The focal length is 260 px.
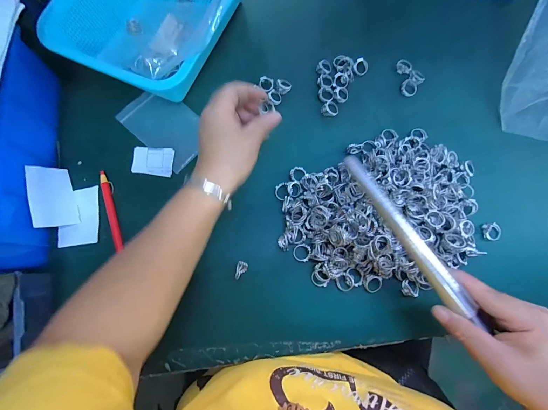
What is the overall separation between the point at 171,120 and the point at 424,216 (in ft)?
1.149

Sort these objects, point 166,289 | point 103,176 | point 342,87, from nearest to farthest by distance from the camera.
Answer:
point 166,289, point 103,176, point 342,87

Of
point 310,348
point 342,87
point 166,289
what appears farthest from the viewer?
point 342,87

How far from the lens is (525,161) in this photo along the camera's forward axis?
14.65 inches

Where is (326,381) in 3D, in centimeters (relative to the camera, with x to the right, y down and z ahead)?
(4.3, 14.5, 21.5)

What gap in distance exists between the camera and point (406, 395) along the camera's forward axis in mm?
225

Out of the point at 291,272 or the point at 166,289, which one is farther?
the point at 291,272

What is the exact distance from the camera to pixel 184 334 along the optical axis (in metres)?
0.307

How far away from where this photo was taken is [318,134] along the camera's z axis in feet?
1.210

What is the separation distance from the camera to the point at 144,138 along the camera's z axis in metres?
0.356

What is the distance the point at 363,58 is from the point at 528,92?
23.7 cm

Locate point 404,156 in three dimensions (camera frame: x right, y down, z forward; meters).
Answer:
(0.173, -0.065, 0.350)

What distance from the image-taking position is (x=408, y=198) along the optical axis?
1.062ft

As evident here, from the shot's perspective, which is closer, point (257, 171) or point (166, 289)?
point (166, 289)

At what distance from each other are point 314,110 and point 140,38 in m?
0.274

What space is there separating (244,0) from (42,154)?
36.8 cm

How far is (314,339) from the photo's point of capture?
0.310 metres

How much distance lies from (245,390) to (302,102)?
1.138 ft

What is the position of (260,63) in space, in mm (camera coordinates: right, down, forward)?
(-21, -217, 400)

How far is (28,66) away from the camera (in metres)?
0.309

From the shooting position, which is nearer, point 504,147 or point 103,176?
point 103,176

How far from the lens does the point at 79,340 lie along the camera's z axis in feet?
0.638

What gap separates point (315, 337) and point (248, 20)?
0.470m
